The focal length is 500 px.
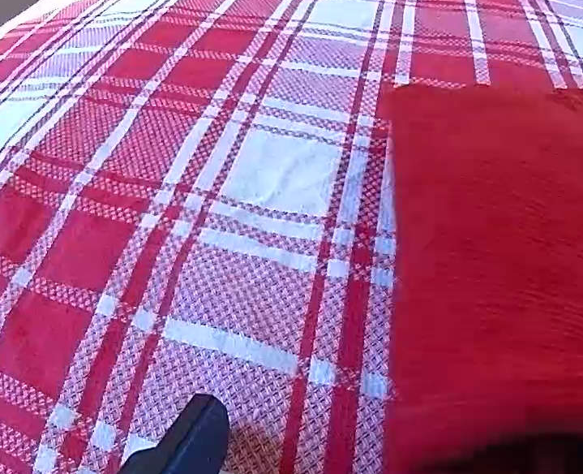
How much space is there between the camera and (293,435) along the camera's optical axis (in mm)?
116

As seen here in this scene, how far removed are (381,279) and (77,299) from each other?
0.097m

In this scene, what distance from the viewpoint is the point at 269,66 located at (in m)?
0.249

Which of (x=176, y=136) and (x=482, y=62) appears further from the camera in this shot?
(x=482, y=62)

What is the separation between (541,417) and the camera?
8.6 centimetres

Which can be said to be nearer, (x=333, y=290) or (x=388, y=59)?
(x=333, y=290)

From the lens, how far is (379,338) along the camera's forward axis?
5.28 inches

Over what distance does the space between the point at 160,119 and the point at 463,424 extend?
18.1 cm

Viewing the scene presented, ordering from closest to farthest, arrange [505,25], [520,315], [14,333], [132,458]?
1. [132,458]
2. [520,315]
3. [14,333]
4. [505,25]

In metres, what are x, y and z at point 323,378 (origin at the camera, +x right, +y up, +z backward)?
(0.008, -0.037, -0.127)

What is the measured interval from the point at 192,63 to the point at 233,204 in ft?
0.391

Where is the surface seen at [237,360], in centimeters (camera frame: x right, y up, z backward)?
(-1.5, -3.3, -13.2)

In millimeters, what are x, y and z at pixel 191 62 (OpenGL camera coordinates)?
(-57, 94, -258)

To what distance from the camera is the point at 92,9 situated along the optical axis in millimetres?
349

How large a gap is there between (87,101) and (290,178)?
5.07 inches

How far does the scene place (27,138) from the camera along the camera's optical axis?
0.714 ft

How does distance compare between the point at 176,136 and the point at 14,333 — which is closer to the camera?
the point at 14,333

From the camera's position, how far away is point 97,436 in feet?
0.388

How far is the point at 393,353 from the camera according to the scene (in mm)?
127

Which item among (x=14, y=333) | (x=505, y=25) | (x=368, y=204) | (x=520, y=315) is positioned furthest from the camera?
(x=505, y=25)

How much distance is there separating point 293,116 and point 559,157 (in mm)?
114

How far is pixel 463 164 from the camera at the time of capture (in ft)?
0.501

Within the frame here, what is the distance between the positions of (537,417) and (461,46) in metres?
0.227
